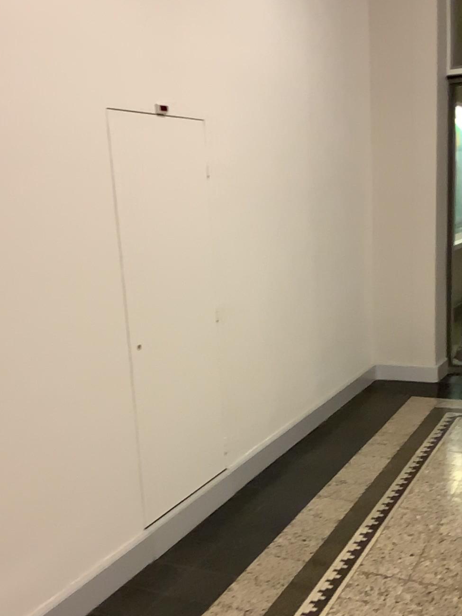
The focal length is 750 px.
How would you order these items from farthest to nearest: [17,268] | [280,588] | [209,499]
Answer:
[209,499], [280,588], [17,268]

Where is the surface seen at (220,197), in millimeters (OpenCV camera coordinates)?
(-50, -506, 3518)

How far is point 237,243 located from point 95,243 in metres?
1.10

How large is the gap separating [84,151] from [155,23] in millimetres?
705

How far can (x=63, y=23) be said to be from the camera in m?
2.53

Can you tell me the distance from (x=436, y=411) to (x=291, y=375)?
1.09 m

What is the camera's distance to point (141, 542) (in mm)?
2981

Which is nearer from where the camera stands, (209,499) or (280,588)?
(280,588)

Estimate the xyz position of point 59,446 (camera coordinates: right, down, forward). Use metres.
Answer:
(-0.58, 0.47, 2.56)

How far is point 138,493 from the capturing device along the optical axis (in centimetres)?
299

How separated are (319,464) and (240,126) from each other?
1.76m

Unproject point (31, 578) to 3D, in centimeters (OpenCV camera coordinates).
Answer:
(-65, 88, 244)

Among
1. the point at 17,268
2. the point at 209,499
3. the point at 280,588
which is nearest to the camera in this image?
the point at 17,268

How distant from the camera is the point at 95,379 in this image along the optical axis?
273cm

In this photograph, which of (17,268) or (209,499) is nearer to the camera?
(17,268)

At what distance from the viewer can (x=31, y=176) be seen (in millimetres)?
2417

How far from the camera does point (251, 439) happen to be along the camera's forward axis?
3877 mm

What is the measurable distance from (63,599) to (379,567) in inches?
46.1

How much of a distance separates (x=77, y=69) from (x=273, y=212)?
1.64 m

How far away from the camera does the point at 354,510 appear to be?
10.9 feet

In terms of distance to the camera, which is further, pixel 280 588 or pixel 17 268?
pixel 280 588

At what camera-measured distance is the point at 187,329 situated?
329cm

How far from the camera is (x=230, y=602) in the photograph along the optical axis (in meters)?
2.63
